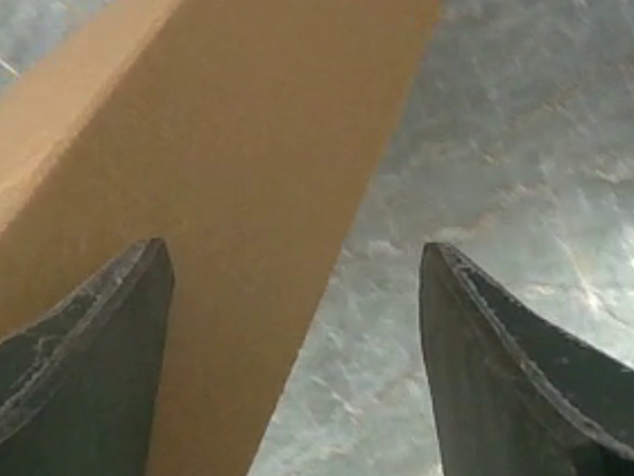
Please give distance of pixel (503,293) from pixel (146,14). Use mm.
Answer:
123
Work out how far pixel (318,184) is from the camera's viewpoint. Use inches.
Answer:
8.1
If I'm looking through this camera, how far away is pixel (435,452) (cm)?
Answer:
35.4
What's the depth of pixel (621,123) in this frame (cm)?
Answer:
27.9
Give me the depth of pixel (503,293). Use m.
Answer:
0.116
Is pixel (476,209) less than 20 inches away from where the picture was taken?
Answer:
yes
